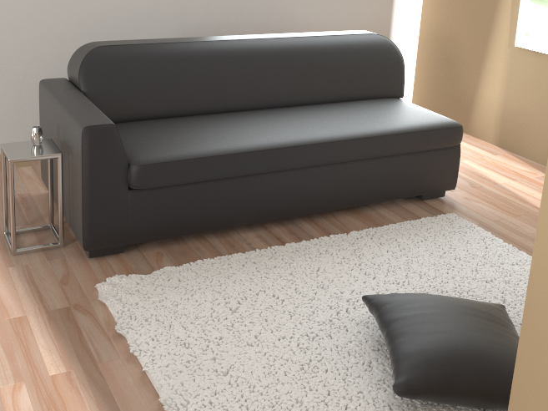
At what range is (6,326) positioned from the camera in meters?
2.89

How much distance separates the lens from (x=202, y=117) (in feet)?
12.9

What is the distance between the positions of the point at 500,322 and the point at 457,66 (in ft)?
10.4

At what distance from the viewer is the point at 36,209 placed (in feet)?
12.7

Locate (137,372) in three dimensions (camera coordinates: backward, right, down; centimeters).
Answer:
(-269, -48, 58)

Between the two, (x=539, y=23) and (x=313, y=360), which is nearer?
(x=313, y=360)

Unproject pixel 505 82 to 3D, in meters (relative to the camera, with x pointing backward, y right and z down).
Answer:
(-5.19, 1.63, -0.87)

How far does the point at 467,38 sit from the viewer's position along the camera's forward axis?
17.8ft

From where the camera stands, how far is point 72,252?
347cm

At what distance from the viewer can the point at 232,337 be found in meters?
2.86

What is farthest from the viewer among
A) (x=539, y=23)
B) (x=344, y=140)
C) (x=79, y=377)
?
(x=539, y=23)

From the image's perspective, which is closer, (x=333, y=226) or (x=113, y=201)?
(x=113, y=201)

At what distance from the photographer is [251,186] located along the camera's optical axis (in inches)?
144

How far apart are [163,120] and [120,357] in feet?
4.81

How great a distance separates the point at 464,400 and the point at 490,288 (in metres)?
0.93

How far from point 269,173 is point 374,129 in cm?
66

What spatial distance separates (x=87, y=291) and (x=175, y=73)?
134 cm

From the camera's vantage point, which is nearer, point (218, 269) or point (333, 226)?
point (218, 269)

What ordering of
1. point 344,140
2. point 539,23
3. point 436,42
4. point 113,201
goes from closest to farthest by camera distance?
point 113,201, point 344,140, point 539,23, point 436,42

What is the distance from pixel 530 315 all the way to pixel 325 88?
3.03 meters

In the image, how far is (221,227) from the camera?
12.0ft

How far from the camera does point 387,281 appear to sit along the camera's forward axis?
3360 mm

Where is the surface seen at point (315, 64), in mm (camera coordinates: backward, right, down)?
(-4335, 252, -836)
